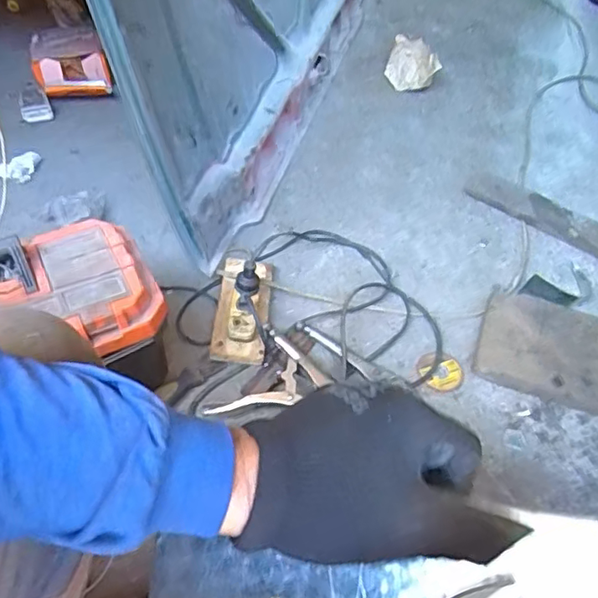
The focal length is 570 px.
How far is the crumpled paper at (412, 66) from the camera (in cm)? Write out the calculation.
Endpoints: (385, 67), (442, 67)
Real span ≈ 13.7 cm
Apparent span = 442 - 385 = 57 px
Depth = focal length * real span / apparent span = 570 * 13.7 / 57 = 137.0 cm
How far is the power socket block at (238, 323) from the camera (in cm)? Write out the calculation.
Endpoints: (242, 258), (227, 362)
Real span ≈ 16.6 cm
Apparent span = sqrt((242 - 227)^2 + (362 - 258)^2) = 105 px
Depth = focal length * real span / apparent span = 570 * 16.6 / 105 = 90.1 cm
